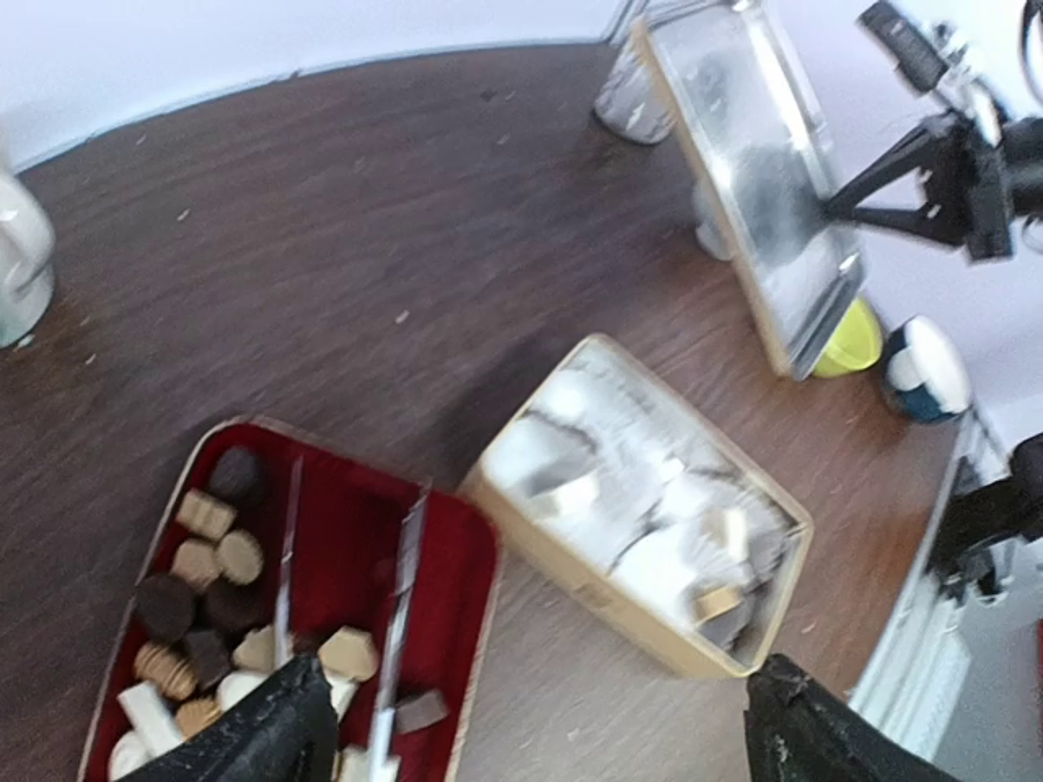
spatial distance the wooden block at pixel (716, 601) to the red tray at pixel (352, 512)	21.5 centimeters.
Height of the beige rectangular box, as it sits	5.0 centimeters.
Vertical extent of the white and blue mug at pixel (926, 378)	6.2 centimeters.
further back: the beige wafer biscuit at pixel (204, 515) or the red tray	The red tray.
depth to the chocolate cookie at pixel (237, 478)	24.2 centimeters.
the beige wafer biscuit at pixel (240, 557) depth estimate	22.7 centimeters.
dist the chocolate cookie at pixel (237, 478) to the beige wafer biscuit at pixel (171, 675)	10.2 centimeters.
